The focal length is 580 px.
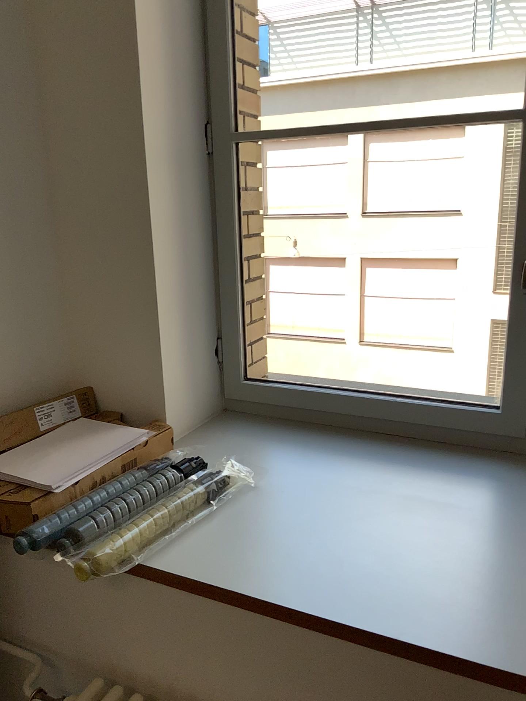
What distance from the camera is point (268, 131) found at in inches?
58.9

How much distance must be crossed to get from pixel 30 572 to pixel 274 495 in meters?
0.53

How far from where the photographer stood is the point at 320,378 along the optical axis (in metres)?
2.09

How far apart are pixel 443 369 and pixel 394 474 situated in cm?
76

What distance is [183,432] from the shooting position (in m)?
1.62

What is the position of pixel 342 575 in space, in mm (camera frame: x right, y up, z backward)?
(137, -396, -995)

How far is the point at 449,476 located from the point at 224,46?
1228 mm

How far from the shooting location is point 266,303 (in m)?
2.06

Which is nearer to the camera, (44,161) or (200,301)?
(44,161)

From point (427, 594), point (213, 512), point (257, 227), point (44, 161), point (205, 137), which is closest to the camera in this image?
point (427, 594)

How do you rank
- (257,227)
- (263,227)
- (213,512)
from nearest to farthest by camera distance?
1. (213,512)
2. (257,227)
3. (263,227)

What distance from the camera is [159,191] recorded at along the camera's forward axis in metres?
1.44

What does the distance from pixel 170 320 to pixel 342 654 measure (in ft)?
2.99

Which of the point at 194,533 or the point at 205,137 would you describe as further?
the point at 205,137

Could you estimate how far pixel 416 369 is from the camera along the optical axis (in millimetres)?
2113

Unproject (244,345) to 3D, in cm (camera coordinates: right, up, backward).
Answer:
(-6, -1, -180)

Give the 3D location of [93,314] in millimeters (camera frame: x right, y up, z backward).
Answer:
(-450, 74, -1555)

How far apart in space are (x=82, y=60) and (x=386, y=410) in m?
1.16

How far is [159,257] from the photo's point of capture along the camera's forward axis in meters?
1.47

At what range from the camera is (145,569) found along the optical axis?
3.46 ft

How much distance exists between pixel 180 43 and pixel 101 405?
3.19 feet

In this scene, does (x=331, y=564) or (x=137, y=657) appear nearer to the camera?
(x=331, y=564)

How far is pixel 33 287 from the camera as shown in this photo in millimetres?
1482
